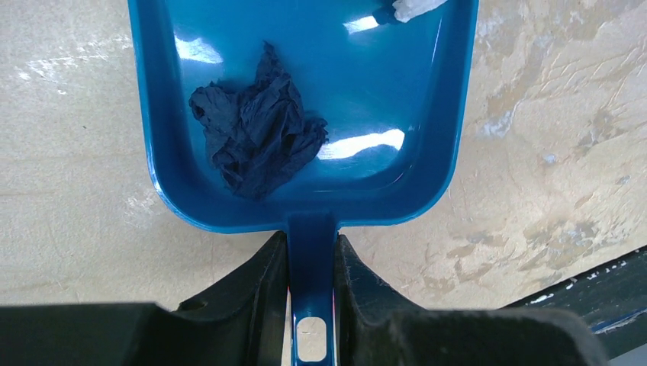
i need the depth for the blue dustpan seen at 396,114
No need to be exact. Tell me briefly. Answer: Looks like 15 centimeters.
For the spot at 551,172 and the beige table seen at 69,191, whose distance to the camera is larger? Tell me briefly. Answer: Probably the spot at 551,172.
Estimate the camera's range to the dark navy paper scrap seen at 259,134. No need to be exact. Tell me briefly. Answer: About 13 centimeters.
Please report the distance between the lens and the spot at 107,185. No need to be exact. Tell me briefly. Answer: Its depth is about 13 centimeters.
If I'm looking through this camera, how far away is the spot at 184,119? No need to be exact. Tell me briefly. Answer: The camera is 13 centimeters from the spot at 184,119.
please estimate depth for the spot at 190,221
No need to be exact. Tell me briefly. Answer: Looks like 12 centimeters.
